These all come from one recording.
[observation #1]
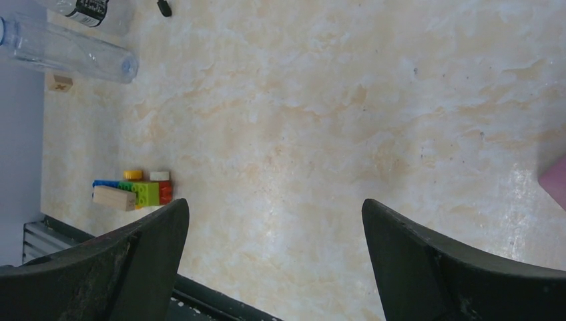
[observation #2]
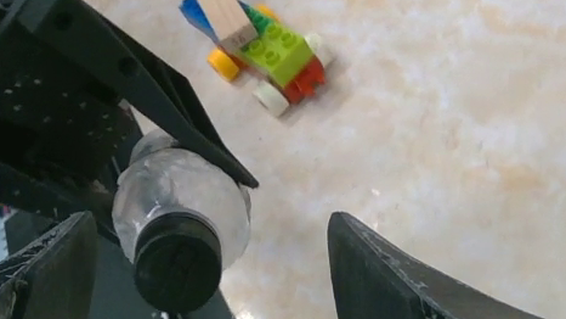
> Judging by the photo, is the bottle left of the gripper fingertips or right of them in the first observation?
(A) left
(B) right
A
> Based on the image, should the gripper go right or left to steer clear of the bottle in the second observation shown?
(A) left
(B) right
B
